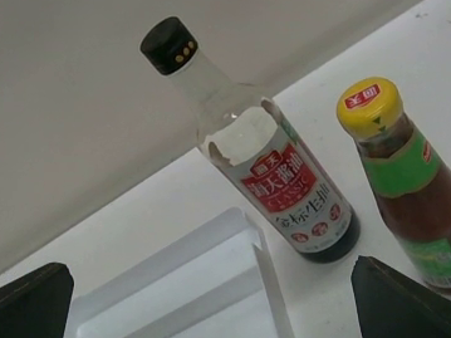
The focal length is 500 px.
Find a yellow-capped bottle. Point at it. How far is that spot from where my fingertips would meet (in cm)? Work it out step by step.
Where the fingertips would meet: pixel (210, 270), depth ≈ 14.9 cm
Yellow-capped bottle: pixel (421, 201), depth ≈ 28.7 cm
Forward = object depth − fingertip depth = 28.7 − 14.9 = 13.8 cm
Right of the fingertips ≈ 11.8 cm
Down from the fingertips ≈ -2.2 cm
Distance = √(forward² + right² + down²) = √(13.8² + 11.8² + (-2.2)²) = 18.3 cm
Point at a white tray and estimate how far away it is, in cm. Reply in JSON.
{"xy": [204, 299], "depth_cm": 47.3}
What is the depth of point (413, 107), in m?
0.491
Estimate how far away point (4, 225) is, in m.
0.776
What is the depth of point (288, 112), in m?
0.602
